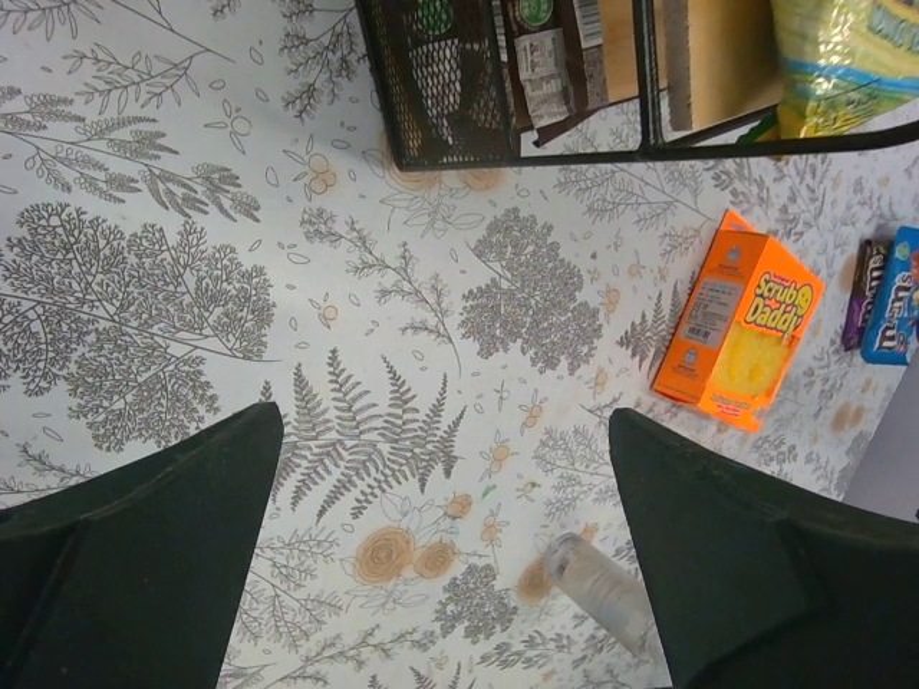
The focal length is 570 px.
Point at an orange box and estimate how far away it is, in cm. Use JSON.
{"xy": [737, 333], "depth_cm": 40.7}
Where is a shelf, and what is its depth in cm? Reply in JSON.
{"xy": [431, 86], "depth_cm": 24.9}
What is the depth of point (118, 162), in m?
0.222
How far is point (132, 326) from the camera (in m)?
0.241
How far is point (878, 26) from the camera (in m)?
0.132
